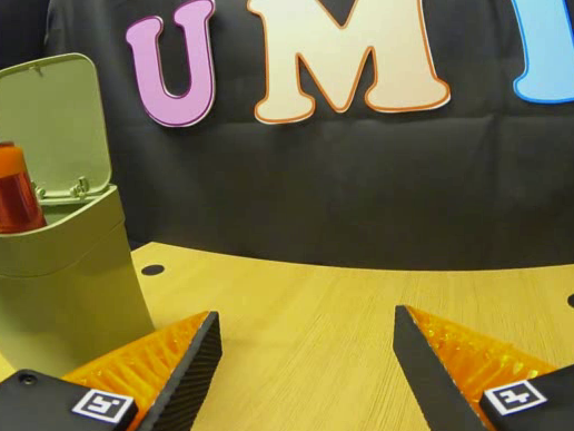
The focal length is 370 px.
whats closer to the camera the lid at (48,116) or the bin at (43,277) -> the bin
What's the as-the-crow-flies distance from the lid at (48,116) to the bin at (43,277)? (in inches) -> roughly 10.5 in
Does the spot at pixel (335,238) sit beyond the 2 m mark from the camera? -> no
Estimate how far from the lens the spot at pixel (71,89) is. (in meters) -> roughly 0.379 m
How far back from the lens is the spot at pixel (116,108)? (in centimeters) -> roughly 81.1 cm
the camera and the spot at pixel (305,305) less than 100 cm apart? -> yes
